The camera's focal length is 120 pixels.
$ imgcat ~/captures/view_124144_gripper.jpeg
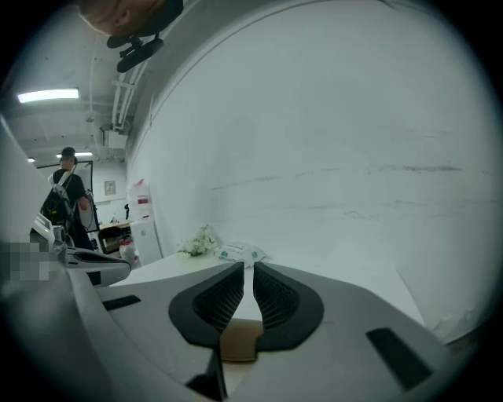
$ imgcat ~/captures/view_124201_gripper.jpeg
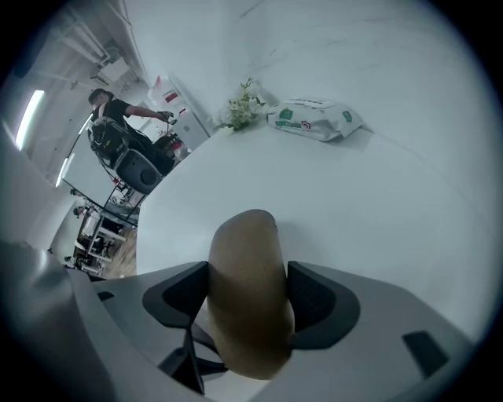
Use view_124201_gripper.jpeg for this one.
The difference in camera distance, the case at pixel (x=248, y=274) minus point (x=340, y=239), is -0.02 m.
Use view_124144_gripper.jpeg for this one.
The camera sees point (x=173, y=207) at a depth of 0.82 m.
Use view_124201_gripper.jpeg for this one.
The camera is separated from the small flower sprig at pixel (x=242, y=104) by 0.27 m.
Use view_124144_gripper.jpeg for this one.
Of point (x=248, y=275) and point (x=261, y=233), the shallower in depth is point (x=248, y=275).
